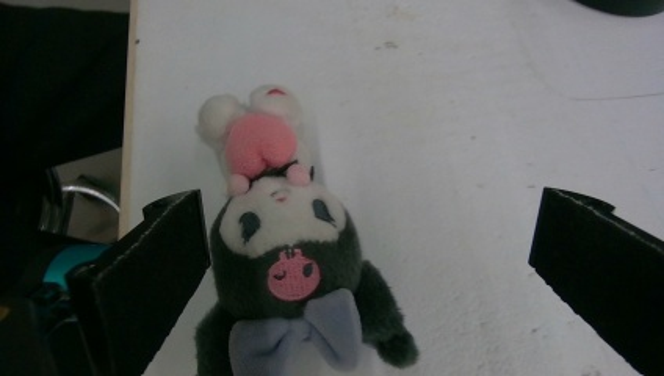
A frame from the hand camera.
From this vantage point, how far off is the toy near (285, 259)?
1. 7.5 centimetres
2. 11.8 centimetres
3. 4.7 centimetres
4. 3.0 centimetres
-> 2.
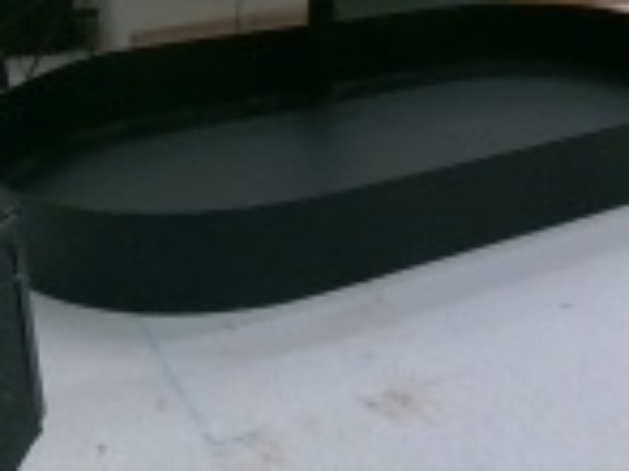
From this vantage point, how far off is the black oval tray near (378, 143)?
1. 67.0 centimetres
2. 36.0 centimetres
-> 2.
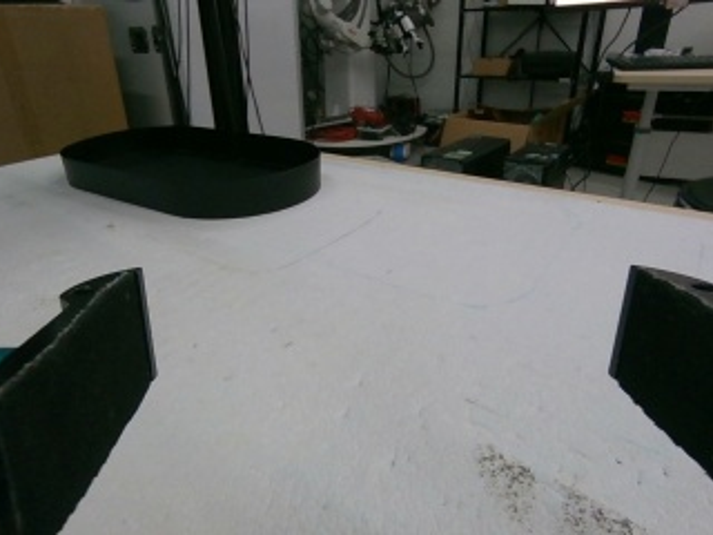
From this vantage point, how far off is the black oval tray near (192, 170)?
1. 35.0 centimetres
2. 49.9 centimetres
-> 2.
